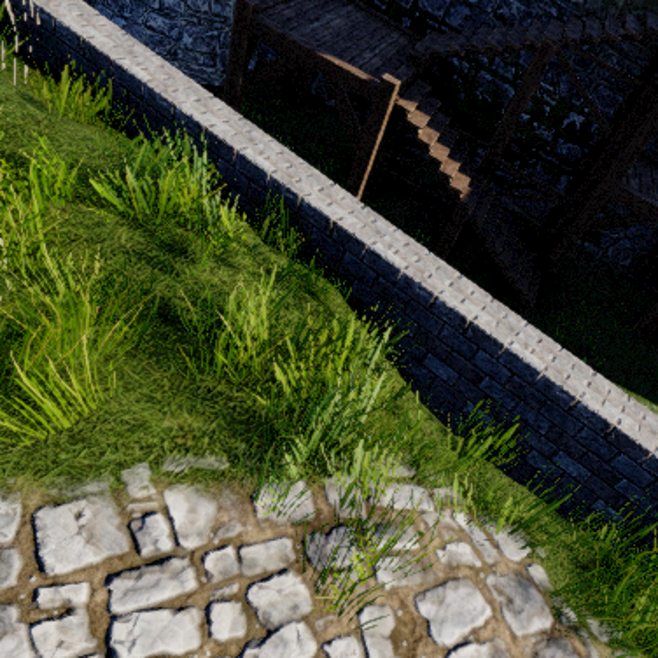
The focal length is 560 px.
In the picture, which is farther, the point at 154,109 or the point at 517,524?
the point at 154,109

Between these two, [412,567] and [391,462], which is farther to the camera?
[391,462]

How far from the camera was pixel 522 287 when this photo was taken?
12.8m

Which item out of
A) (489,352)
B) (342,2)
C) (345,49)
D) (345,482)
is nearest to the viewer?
(345,482)

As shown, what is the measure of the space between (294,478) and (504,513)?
4.60 ft

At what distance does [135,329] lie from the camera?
3606 millimetres

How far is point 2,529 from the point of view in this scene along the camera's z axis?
8.51ft

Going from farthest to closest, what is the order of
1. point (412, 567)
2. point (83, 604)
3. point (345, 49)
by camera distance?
1. point (345, 49)
2. point (412, 567)
3. point (83, 604)

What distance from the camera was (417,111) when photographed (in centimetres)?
1229

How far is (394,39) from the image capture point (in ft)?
45.1

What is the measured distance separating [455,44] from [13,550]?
42.0ft

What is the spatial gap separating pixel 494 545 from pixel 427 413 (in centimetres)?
142

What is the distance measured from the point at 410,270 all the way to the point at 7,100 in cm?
335

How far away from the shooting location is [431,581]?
2.90m

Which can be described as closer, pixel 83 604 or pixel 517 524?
pixel 83 604

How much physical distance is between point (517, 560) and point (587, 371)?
2111 millimetres

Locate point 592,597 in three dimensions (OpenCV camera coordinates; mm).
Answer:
(1741, 1776, 3284)

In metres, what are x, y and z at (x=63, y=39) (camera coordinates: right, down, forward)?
(-2.44, -2.68, 6.24)

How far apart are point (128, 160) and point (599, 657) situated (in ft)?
16.0

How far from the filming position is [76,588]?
97.2 inches

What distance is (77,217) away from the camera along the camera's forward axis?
4.26 metres

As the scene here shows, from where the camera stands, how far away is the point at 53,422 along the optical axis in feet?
9.95

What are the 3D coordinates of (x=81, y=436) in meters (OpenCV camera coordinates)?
(-1.23, 0.57, 3.01)
